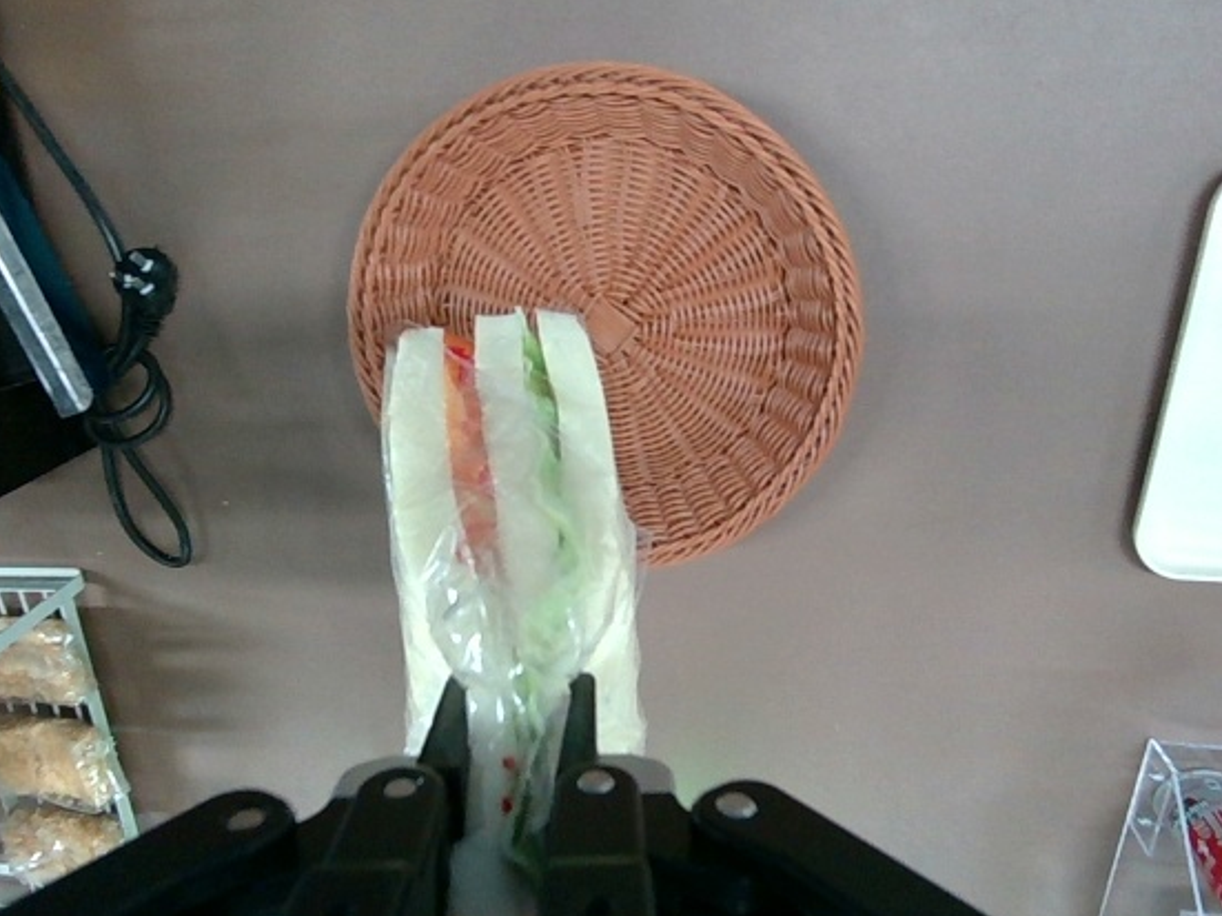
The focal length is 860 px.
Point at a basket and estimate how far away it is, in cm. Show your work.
Position in the image: (617, 196)
Opposite edges: (391, 170), (843, 411)
Size in the image = √((843 − 391)² + (411 − 170)²) = 512 px
True size ≈ 28.6 cm
Distance from the camera = focal length × true size ÷ size in the image = 860 × 28.6 ÷ 512 = 48.0 cm
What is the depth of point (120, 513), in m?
0.615
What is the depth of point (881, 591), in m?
0.590
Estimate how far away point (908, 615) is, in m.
0.595
